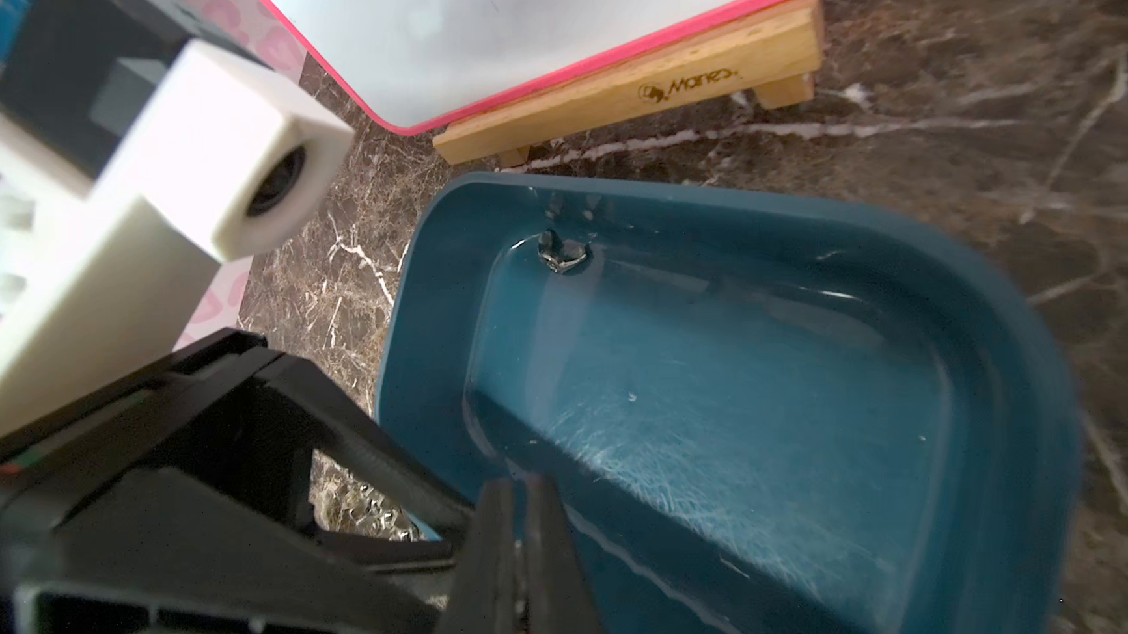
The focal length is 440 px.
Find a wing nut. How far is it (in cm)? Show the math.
Location: (560, 253)
Opposite edges: (537, 244), (581, 263)
Apparent span = sqrt((581 - 537)^2 + (263 - 244)^2) = 48 px
Actual span: about 2.9 cm
Depth = focal length * actual span / apparent span = 440 * 2.9 / 48 = 26.6 cm
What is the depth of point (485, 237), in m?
0.269
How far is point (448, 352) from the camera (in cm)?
27.6
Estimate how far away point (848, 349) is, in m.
0.163
